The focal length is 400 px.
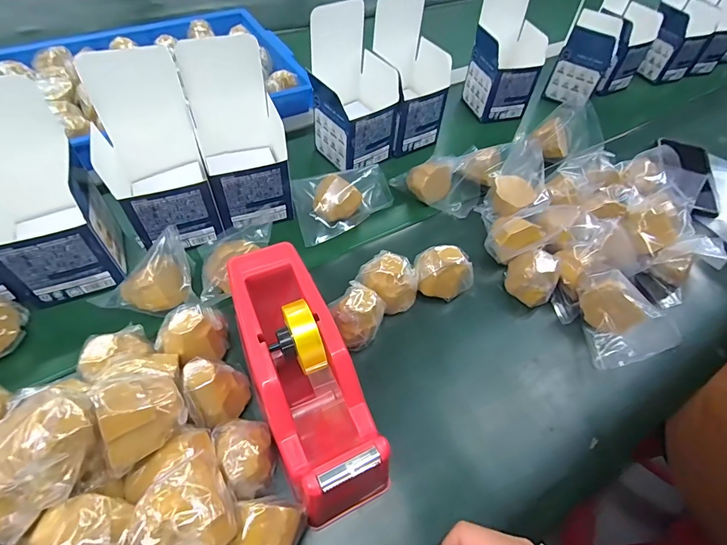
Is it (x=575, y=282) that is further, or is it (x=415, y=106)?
(x=415, y=106)

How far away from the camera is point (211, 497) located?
0.244 m

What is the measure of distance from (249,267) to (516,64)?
1.801ft

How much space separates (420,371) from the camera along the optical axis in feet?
1.346

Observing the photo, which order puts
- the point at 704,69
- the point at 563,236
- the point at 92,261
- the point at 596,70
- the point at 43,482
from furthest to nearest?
the point at 704,69 > the point at 596,70 > the point at 563,236 > the point at 92,261 > the point at 43,482

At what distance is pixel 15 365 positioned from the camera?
1.225 ft

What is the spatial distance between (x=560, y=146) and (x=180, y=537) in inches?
23.52

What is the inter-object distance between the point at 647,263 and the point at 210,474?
0.468 m

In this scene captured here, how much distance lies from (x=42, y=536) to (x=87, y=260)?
0.744 feet

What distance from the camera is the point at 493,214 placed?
50.0cm

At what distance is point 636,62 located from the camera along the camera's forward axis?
0.680m

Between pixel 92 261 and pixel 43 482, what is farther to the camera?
pixel 92 261

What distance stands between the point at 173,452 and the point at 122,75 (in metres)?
0.321

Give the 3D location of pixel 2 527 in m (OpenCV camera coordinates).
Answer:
(-0.201, 0.142, 0.237)

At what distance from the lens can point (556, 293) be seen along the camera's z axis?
17.33 inches

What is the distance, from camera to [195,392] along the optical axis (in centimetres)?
31.3

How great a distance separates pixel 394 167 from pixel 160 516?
0.481 meters

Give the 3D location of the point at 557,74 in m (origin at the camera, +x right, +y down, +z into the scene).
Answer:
(0.326, -0.332, 0.650)

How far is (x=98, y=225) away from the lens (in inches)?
15.03

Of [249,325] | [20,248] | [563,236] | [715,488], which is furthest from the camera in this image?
[715,488]

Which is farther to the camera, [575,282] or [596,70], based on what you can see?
[596,70]

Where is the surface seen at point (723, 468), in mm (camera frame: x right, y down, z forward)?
(445, 242, 485)

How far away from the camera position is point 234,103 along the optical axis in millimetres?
441
